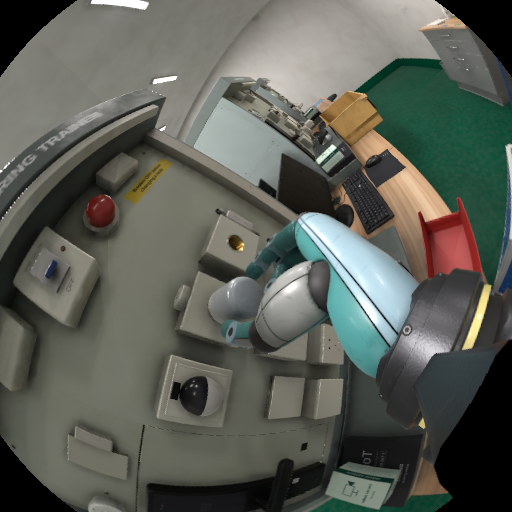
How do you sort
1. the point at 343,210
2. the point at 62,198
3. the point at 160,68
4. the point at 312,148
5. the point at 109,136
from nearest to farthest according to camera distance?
the point at 62,198 < the point at 109,136 < the point at 343,210 < the point at 312,148 < the point at 160,68

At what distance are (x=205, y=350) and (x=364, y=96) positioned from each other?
4.635ft

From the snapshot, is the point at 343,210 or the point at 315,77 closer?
the point at 343,210

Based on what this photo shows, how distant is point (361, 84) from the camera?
7.737 ft

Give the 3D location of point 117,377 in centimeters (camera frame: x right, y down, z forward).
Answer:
(-17.9, 15.7, 16.0)

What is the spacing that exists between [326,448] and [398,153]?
3.873 ft

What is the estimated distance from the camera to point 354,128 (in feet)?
2.976

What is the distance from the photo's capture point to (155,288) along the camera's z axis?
0.248m

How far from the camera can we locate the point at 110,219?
0.218m

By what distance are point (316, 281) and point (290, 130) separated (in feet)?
4.276

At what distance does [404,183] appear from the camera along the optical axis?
582 millimetres

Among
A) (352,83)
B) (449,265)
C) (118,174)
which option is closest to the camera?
(118,174)

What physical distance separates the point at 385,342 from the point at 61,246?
29.6 centimetres

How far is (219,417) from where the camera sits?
0.173m

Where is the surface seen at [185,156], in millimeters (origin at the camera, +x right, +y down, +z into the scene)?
(-160, -226, 367)

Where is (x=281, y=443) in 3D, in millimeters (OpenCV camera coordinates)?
(48, 355, 228)

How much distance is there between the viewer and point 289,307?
0.090 meters

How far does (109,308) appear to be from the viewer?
0.638 feet

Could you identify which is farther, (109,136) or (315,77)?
(315,77)

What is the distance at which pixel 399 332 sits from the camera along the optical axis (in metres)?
0.045

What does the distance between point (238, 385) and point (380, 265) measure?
0.946 feet

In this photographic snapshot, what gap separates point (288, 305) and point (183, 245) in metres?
0.262

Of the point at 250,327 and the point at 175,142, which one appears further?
the point at 175,142
